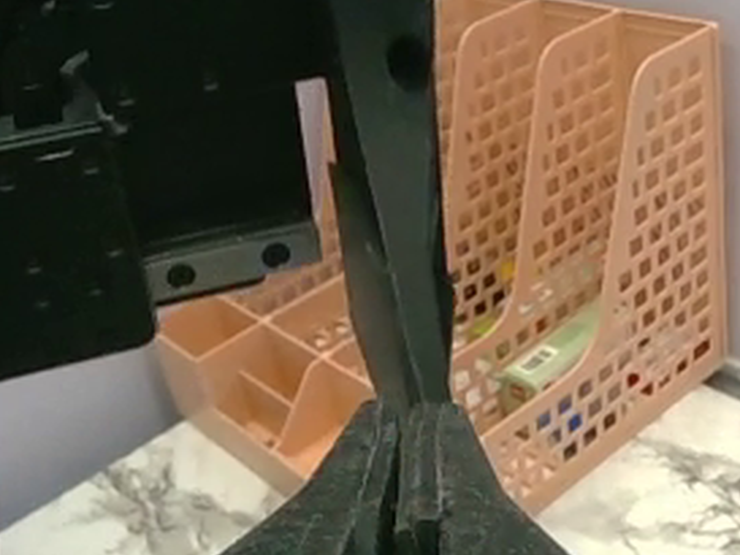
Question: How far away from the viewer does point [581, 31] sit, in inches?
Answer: 28.5

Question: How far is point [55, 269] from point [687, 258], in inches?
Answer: 24.1

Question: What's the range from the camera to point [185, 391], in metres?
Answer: 0.864

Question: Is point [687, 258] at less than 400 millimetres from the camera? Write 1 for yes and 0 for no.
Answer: 0

